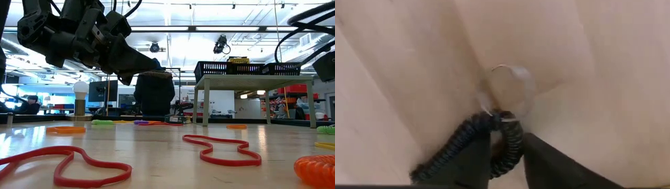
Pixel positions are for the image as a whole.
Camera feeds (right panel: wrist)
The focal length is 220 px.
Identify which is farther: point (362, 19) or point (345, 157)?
point (345, 157)

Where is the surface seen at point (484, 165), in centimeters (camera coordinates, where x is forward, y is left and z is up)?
(7.4, 0.6, -2.4)

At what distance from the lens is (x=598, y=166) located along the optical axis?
0.109 meters

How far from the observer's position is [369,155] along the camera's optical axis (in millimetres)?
103

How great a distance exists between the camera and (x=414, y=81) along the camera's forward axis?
92 millimetres

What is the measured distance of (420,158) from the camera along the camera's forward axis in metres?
0.104

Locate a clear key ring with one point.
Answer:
(511,88)

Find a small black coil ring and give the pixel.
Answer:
(505, 146)

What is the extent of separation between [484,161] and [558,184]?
25 mm

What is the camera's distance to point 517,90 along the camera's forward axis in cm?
9.4

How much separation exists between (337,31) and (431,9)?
39 millimetres

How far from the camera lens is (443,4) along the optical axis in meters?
0.083

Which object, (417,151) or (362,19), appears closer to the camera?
(362,19)

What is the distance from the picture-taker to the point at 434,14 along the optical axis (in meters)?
0.083

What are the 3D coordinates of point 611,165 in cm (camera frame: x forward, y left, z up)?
(10.9, -5.3, -3.5)

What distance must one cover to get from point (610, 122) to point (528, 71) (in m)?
0.045

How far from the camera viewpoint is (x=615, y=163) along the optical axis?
0.108m
